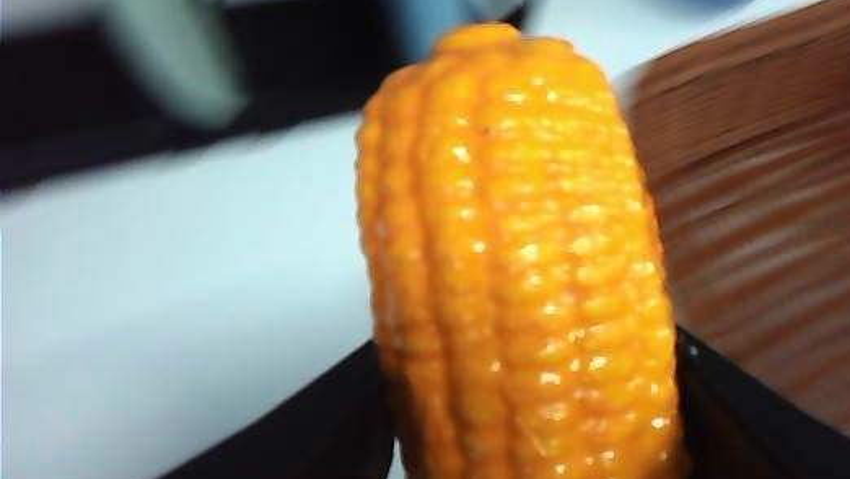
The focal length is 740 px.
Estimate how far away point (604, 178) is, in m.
0.107
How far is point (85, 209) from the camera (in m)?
0.398
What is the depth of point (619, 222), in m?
0.106
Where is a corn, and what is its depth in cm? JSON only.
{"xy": [523, 312], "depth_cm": 9.7}
